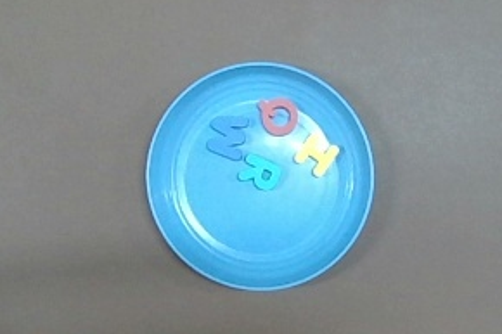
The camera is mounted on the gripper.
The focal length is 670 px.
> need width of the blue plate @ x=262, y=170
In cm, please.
19.8
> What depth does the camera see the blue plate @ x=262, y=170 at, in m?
0.598
